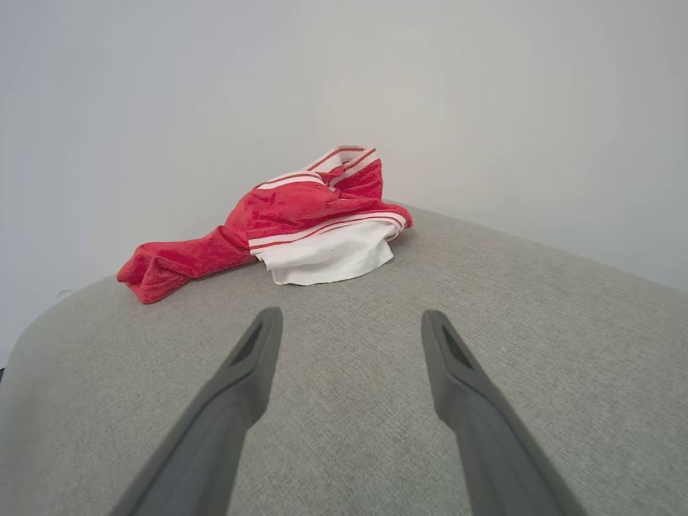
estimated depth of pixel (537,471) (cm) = 5.7
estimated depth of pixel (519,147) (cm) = 55.4
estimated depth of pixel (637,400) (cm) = 17.5
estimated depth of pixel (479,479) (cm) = 6.5
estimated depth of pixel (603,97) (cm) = 44.8
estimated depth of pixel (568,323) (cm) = 23.4
